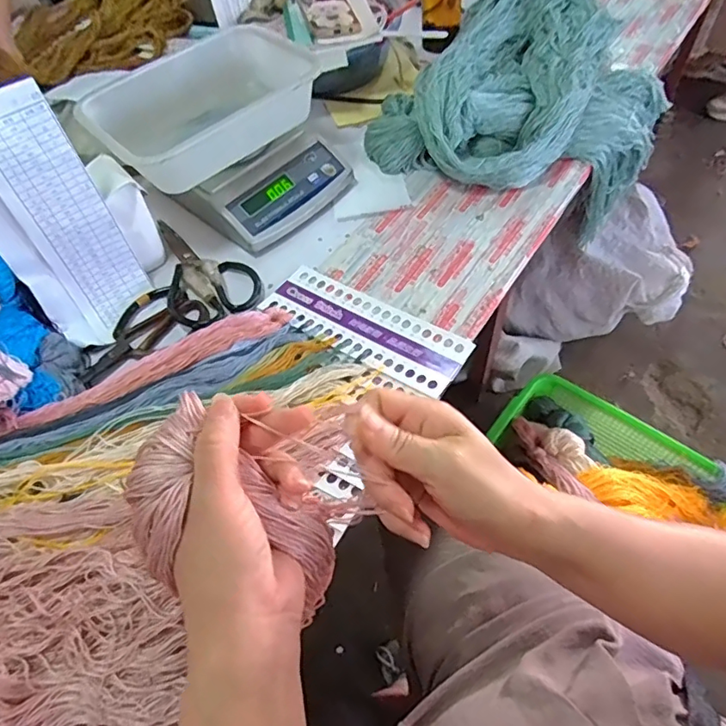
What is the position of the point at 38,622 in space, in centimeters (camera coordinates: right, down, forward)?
(-24.8, 19.8, 40.7)

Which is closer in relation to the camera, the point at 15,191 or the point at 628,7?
the point at 15,191

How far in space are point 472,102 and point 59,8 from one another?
0.932 m

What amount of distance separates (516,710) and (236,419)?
0.325 meters

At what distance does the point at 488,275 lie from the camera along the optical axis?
0.626 m

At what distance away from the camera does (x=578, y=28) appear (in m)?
0.837

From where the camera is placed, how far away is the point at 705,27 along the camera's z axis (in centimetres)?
165.8

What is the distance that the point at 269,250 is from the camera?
2.244 ft

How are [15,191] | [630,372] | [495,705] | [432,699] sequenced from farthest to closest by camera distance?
[630,372] > [15,191] > [432,699] > [495,705]

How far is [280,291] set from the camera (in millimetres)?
643

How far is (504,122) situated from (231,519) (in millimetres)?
655

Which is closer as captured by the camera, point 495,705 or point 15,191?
point 495,705

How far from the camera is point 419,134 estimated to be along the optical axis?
722 millimetres

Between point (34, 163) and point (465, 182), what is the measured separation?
0.503 metres

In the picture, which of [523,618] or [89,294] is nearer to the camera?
[523,618]

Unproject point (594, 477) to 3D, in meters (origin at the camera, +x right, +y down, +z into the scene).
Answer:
(0.415, 0.206, 0.954)

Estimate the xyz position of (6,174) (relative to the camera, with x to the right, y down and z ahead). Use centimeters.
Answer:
(-35.5, -18.8, 53.0)

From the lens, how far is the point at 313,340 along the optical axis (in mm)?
586

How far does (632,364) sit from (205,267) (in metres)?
1.035

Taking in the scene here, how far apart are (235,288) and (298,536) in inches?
16.48

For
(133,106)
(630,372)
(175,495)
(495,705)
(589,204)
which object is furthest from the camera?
(630,372)

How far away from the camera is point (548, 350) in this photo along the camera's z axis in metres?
1.204

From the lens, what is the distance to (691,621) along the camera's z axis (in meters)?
0.331
